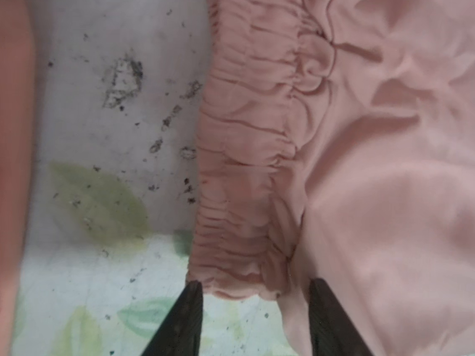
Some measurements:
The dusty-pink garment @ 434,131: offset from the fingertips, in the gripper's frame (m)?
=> 0.079 to the right; 0.034 up; 0.050 forward
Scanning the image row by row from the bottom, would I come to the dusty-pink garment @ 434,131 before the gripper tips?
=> no
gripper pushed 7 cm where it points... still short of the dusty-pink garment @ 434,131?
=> no
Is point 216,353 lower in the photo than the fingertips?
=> yes
